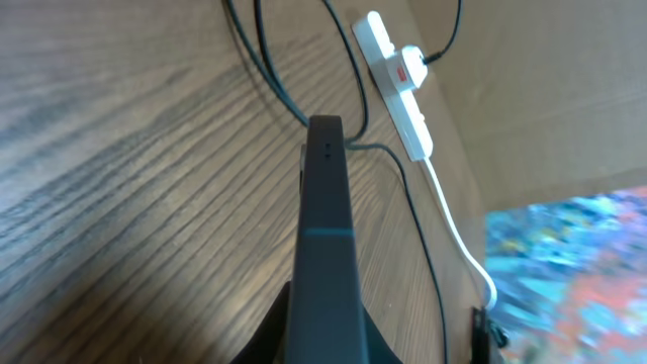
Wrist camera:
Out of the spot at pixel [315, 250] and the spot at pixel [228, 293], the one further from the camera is the spot at pixel [228, 293].
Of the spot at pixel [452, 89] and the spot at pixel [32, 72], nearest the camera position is the spot at pixel [32, 72].
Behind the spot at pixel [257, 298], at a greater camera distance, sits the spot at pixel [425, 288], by 21.3 centimeters.
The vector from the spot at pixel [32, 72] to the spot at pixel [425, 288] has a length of 40.6 centimeters.
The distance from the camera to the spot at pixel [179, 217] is 16.6 centimeters.
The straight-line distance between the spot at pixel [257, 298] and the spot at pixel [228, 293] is 2.1 centimeters.
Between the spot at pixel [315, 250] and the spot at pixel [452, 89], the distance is 82.9 centimeters.
